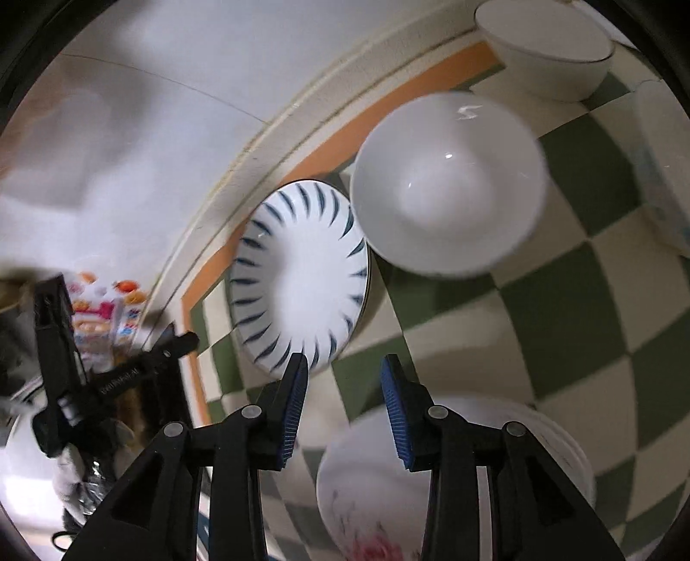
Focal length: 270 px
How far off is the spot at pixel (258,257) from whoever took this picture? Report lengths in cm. About 28.4 cm.
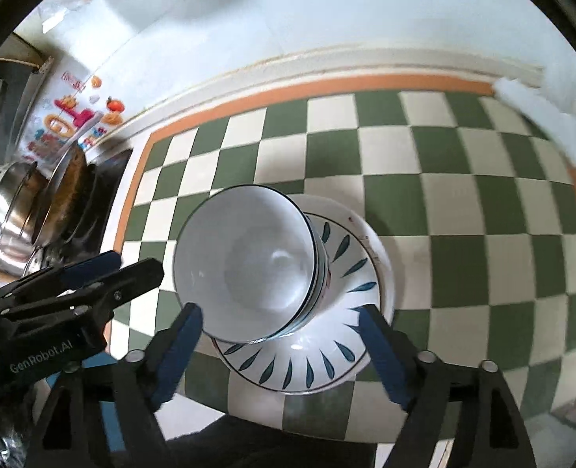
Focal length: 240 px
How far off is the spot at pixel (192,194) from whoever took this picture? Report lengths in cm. About 37.8 cm.
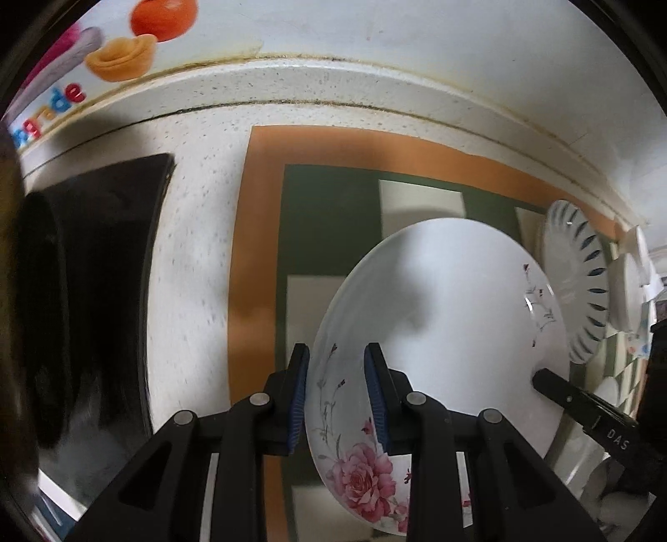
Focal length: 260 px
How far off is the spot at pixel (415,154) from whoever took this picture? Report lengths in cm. About 19.9 cm.
